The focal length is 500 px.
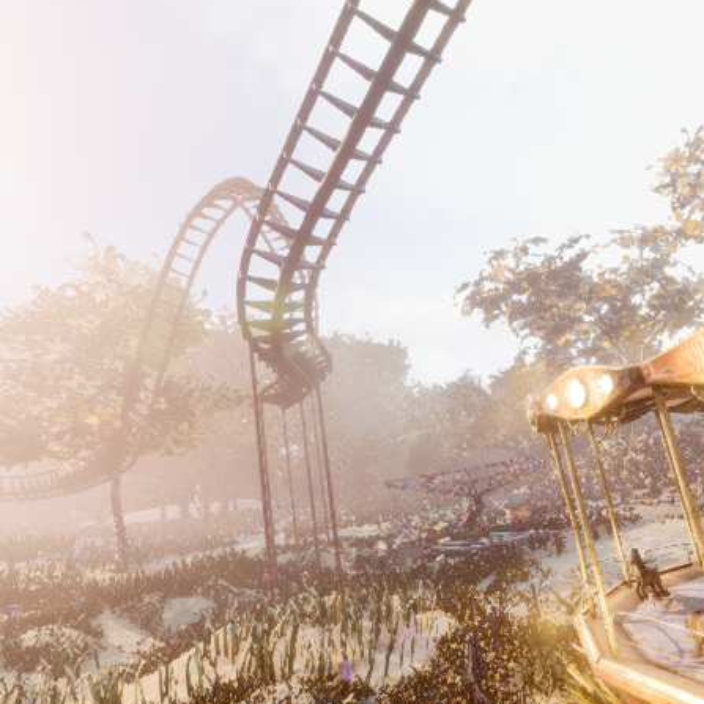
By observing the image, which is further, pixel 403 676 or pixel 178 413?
pixel 178 413

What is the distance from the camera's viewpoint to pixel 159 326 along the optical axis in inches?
1345

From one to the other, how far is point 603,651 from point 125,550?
110ft

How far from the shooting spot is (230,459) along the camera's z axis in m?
78.8

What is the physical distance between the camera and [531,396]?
8003mm

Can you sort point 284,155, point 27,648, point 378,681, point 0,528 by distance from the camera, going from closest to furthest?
point 378,681, point 284,155, point 27,648, point 0,528

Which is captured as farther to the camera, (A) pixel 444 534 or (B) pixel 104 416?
(B) pixel 104 416

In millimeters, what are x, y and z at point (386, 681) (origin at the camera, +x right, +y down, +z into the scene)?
(792, 6959, 10710)

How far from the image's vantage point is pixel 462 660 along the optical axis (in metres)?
10.8

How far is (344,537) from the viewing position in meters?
36.9

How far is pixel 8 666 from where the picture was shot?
15.7 metres

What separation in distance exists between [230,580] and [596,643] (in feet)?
69.0

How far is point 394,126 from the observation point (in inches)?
493

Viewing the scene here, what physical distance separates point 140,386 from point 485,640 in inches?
958

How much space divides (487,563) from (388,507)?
37.2m

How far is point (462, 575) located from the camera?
20.1m

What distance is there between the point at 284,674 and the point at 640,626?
678cm

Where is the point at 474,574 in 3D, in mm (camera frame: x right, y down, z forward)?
(4983, 8848, 19758)

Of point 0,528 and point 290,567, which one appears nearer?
point 290,567

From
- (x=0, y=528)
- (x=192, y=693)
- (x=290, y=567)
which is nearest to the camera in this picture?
(x=192, y=693)

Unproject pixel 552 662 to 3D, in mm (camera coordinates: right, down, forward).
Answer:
(4218, 6485, 10212)

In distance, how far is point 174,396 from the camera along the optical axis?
106ft

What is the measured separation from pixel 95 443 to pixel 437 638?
25746 mm
